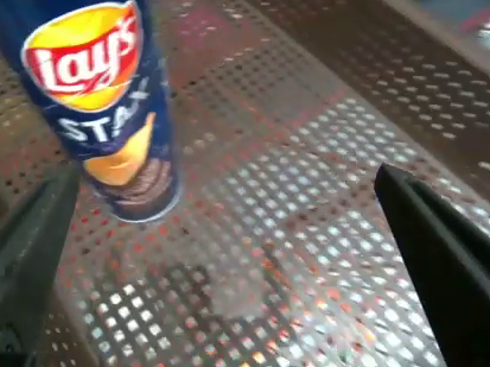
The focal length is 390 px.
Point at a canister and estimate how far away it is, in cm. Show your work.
Location: (103, 103)
Edge pixels: (37, 103), (150, 22)
Apparent size = √((150 - 37)² + (103 - 22)²) = 139 px
Real size ≈ 5.9 cm
Depth = focal length · real size / apparent size = 390 · 5.9 / 139 = 16.6 cm
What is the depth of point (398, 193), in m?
0.105
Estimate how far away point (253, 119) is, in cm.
31.8
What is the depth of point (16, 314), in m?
0.076
